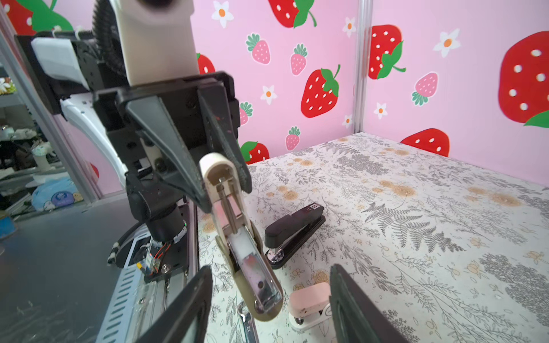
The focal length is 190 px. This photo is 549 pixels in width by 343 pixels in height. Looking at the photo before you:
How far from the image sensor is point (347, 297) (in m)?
0.073

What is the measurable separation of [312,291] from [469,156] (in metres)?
0.615

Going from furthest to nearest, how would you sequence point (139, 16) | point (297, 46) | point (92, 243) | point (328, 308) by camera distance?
point (297, 46), point (92, 243), point (328, 308), point (139, 16)

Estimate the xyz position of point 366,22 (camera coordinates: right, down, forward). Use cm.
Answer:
(35.7, -50.7, 72.1)

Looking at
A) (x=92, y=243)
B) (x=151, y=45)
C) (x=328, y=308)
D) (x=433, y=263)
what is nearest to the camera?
(x=151, y=45)

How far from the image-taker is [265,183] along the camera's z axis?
0.563m

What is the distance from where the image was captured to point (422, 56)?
59.5 cm

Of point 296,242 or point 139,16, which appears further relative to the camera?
point 296,242

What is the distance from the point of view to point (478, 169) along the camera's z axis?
1.609 ft

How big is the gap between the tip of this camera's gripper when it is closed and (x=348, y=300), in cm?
3.7

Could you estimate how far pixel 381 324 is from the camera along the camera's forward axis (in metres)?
0.060

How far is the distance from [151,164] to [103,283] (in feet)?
1.089

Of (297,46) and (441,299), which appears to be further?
(297,46)

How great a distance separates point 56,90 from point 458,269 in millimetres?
698

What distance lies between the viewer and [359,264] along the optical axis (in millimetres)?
308

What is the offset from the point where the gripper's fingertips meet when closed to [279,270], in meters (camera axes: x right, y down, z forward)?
(0.014, 0.110, 0.223)

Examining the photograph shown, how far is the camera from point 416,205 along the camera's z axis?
0.403 metres

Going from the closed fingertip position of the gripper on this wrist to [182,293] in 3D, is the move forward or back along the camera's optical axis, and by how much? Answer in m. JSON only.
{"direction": "back", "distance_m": 0.021}

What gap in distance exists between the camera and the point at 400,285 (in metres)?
0.271

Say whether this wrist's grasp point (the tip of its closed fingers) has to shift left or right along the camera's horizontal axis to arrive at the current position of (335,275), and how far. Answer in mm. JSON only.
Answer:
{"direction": "right", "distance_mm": 30}

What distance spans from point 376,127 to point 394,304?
703 millimetres

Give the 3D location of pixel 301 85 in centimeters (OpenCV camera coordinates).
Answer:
(11.7, -29.2, 73.6)

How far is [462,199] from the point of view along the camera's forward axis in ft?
1.323

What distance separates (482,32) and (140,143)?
75.2cm

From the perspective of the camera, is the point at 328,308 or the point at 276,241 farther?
the point at 276,241

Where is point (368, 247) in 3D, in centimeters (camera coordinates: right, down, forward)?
(16.7, 13.1, 33.1)

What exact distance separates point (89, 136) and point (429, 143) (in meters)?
0.893
